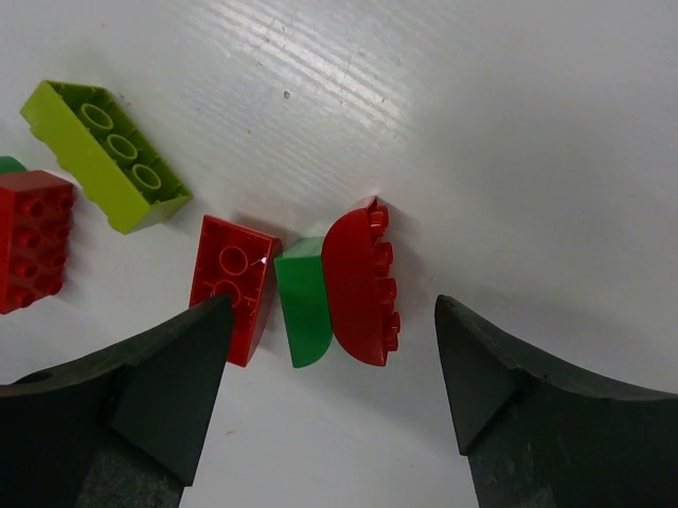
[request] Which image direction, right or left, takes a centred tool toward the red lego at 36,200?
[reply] Left.
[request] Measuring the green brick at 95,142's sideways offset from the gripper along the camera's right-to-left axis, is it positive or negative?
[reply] Positive.
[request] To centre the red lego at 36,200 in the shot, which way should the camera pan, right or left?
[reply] Left.
